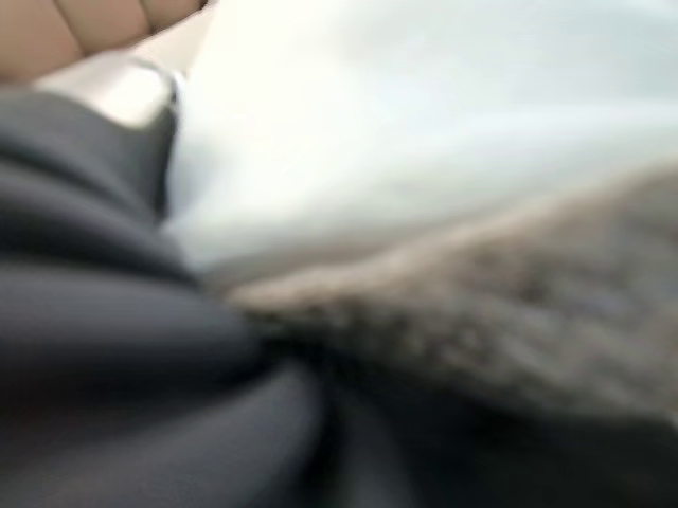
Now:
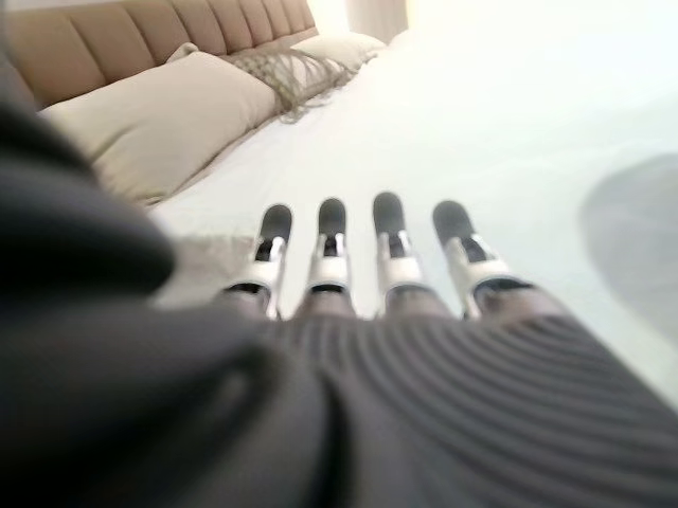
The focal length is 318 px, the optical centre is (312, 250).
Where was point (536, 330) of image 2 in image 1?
moved
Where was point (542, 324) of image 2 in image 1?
moved
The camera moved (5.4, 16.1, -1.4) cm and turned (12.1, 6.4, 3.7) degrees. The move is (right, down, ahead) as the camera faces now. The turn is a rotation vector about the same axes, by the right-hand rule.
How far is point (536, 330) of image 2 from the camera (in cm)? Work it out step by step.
Match in image 1: it moved, so can't triangulate
Depth by eye ≈ 6.4 cm
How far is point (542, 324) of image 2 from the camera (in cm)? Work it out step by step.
Match in image 1: it moved, so can't triangulate
Depth by eye ≈ 6.5 cm
